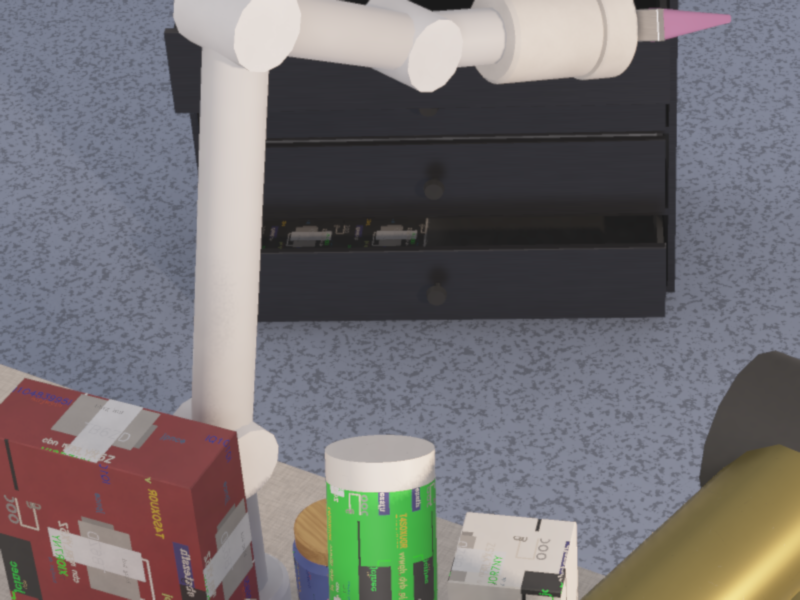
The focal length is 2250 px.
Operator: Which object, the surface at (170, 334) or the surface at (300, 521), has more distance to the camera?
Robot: the surface at (170, 334)
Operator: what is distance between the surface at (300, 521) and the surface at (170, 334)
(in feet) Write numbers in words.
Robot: five feet
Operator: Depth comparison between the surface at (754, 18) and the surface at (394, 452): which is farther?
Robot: the surface at (754, 18)
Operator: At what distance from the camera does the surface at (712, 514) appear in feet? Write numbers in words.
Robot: three feet
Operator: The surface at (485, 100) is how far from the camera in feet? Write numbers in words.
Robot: nine feet
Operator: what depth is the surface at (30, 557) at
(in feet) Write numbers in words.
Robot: five feet
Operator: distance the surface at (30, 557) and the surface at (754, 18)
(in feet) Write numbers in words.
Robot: eight feet
